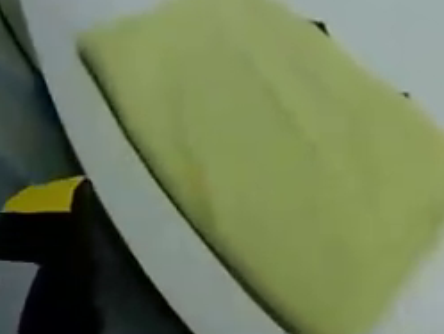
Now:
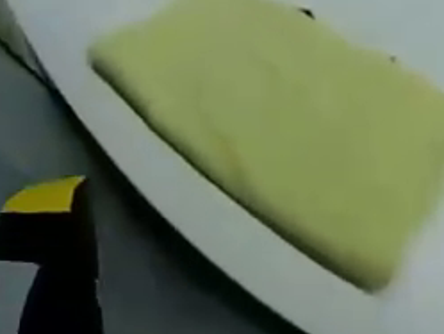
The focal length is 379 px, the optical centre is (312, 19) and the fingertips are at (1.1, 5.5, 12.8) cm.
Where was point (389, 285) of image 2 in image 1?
out of view
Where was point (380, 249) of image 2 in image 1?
[344, 314]
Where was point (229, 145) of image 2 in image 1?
[200, 169]
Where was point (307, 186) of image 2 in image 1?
[277, 231]
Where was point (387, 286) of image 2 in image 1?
out of view
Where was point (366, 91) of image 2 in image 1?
[366, 129]
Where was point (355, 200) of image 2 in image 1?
[328, 256]
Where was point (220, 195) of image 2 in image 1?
[182, 223]
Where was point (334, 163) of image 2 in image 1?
[312, 209]
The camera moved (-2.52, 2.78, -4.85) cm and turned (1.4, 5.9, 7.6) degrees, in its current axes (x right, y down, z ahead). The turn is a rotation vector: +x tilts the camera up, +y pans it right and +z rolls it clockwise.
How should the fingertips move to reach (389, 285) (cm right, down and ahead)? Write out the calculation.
In image 1: out of view, so can't triangulate
Depth ≈ 22.1 cm
Right of the camera ≈ 5.6 cm
Down from the camera ≈ 19.3 cm
From the fingertips = (right, down, depth) - fingertips = (5.6, 19.3, 22.1) - (1.1, 5.5, 12.8) = (4.5, 13.8, 9.3) cm
Would the fingertips close on that exact spot? no
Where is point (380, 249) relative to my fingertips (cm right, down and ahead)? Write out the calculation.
In image 1: (344, 314)
Lens distortion: too large to triangulate
Depth ≈ 24.0 cm
Right of the camera ≈ 5.0 cm
Down from the camera ≈ 17.0 cm
From the fingertips = (right, down, depth) - fingertips = (5.0, 17.0, 24.0) - (1.1, 5.5, 12.8) = (3.9, 11.5, 11.2) cm
Would the fingertips close on that exact spot? no
